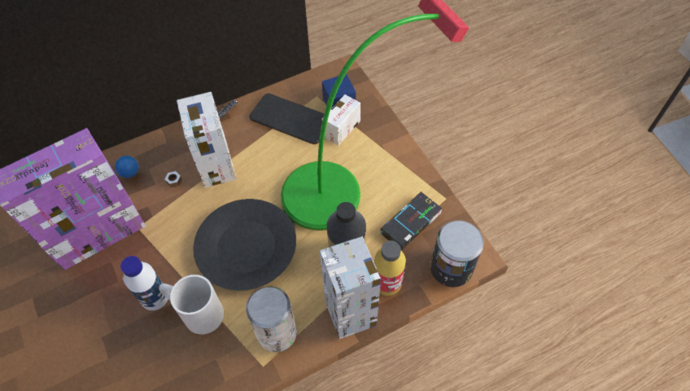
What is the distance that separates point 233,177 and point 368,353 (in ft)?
3.065

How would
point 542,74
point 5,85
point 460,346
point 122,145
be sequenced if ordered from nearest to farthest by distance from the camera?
point 122,145
point 5,85
point 460,346
point 542,74

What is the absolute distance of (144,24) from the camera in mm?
1325

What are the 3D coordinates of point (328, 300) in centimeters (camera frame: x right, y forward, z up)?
(-2.7, 95.1, -16.9)

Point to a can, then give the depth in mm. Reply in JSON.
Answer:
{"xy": [272, 318], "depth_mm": 864}

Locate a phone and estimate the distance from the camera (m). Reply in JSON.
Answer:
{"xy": [288, 118], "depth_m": 1.208}

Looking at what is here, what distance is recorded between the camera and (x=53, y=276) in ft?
3.415

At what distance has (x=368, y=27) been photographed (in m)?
2.620

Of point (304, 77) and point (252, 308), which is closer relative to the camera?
point (252, 308)

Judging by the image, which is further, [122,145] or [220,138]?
[122,145]

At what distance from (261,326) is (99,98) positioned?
0.842 meters

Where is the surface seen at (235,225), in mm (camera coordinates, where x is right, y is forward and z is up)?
(-199, 1083, -54)

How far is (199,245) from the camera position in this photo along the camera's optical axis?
104.9cm

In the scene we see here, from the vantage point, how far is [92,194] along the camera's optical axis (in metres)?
0.948

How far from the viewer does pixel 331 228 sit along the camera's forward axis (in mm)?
945

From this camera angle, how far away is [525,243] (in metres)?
2.045

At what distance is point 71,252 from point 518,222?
1520 millimetres

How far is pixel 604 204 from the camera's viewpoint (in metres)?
2.122

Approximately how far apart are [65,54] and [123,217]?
48.1cm
